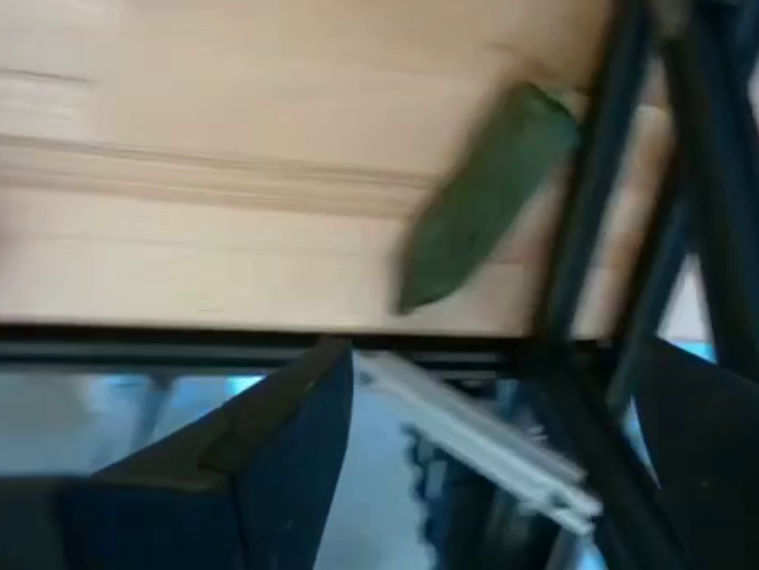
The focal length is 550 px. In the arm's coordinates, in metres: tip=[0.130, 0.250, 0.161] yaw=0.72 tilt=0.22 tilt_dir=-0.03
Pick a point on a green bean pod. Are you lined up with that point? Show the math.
Green bean pod: at (482, 198)
Where the gripper would land: (413, 142)
Gap right in the image ~ 0.029 m
Gap up in the image ~ -0.024 m
Image right, in the arm's axes = (cos(yaw), sin(yaw)) = (cos(0.72), sin(0.72)) = (0.752, 0.659)
Image up, in the arm's axes = (-sin(yaw), cos(yaw)) = (-0.659, 0.752)
Move = gap right * image right + gap up * image up = 0.029 * (0.752, 0.659) + (-0.024) * (-0.659, 0.752) = (0.038, 0.001) m
Goal = tip + move = (0.130, 0.250) + (0.038, 0.001) = (0.168, 0.251) m
Length of the move = sqrt(0.038**2 + 0.001**2) = 0.038 m
Lined up (within 0.02 m)? 0.038 >= 0.02, so no
